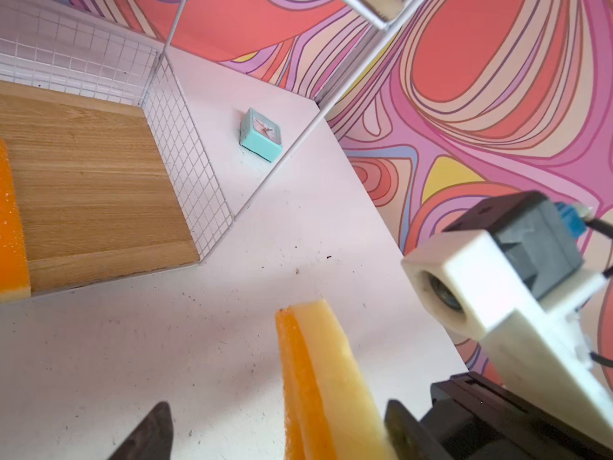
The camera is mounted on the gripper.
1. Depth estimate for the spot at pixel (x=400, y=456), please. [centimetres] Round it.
8 centimetres.
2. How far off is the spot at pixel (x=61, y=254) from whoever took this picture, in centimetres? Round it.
22 centimetres.
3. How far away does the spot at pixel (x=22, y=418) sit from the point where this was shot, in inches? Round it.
7 inches.
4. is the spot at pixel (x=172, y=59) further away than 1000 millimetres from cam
No.
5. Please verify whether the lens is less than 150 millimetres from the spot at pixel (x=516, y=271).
Yes.
